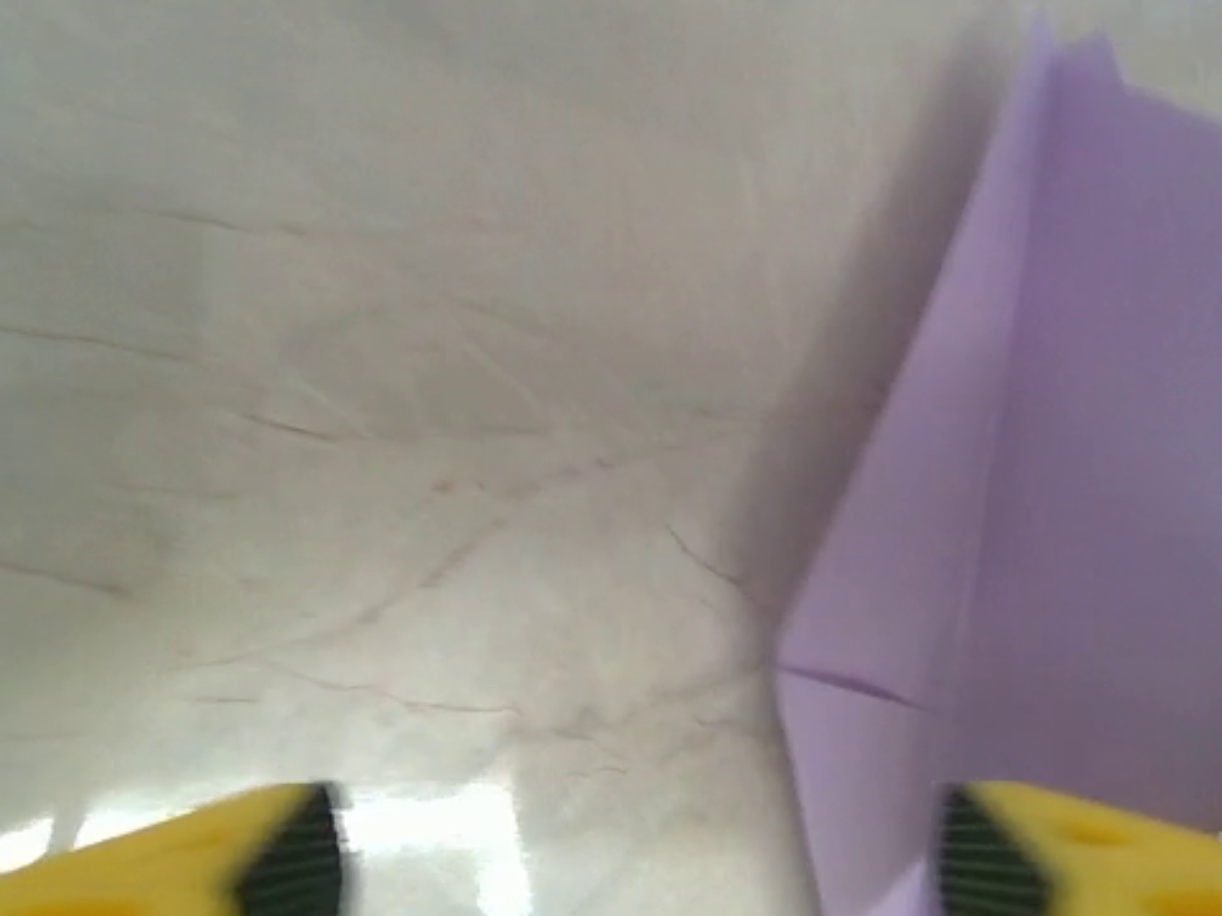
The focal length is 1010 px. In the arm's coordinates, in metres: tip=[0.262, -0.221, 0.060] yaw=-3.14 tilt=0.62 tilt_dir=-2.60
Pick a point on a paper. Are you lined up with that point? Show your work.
Paper: at (1151, 493)
Spot straight below the gripper: (451, 680)
Offset right in the picture ~ 0.134 m
Offset up in the picture ~ 0.013 m
Picture right, in the arm's axes = (cos(yaw), sin(yaw)) = (cos(-3.14), sin(-3.14)) = (-1.000, -0.002)
Picture up, in the arm's axes = (-sin(yaw), cos(yaw)) = (0.002, -1.000)
Move = offset right * picture right + offset up * picture up = 0.134 * (-1.000, -0.002) + 0.013 * (0.002, -1.000) = (-0.134, -0.013) m
New position = tip + move = (0.262, -0.221) + (-0.134, -0.013) = (0.128, -0.234) m
Length of the move = sqrt((-0.134)**2 + (-0.013)**2) = 0.135 m
Lined up (within 0.02 m)? 0.135 >= 0.02, so no
